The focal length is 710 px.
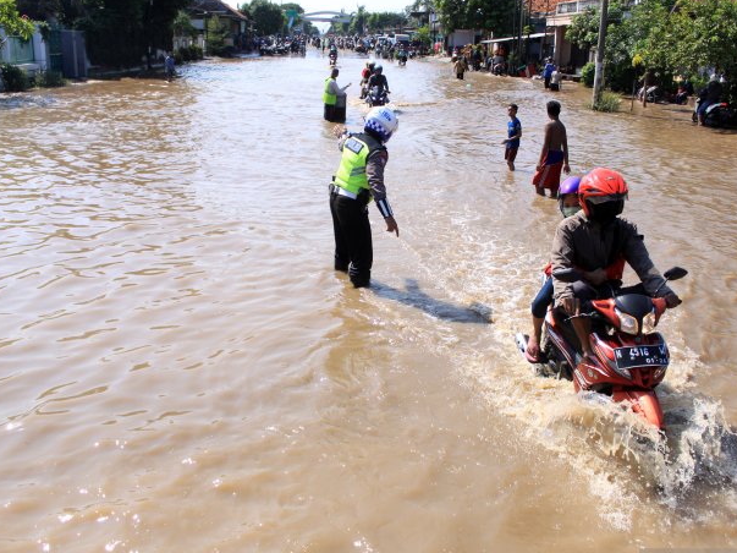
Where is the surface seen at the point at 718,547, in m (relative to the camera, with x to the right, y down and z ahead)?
(1.65, 1.28, 3.30)

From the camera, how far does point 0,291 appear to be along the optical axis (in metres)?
6.30

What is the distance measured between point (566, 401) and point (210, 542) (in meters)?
2.15

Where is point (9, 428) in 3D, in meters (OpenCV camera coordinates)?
(-2.13, 0.90, 4.20)

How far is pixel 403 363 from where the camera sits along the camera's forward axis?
524 centimetres

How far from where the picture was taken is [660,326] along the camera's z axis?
6.02 meters

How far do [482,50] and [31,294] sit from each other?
48.8 metres

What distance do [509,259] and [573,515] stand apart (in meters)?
4.64

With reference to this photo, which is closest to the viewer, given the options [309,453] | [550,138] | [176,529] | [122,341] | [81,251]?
[176,529]

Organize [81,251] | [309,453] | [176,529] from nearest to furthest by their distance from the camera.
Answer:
[176,529]
[309,453]
[81,251]

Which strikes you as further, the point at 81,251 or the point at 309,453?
the point at 81,251

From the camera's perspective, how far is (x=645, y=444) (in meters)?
3.70

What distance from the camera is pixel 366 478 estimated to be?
3822mm

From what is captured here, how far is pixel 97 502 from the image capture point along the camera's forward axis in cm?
354

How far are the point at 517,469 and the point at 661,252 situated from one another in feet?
17.0

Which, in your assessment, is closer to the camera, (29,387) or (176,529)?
(176,529)

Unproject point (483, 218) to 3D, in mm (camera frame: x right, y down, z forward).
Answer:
(1581, -798, 9697)

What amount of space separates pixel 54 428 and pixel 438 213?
21.6ft

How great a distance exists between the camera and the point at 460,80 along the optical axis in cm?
3803

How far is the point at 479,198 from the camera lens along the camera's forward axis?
10.8 meters

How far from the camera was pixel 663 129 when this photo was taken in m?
19.6

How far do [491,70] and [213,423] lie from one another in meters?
43.9
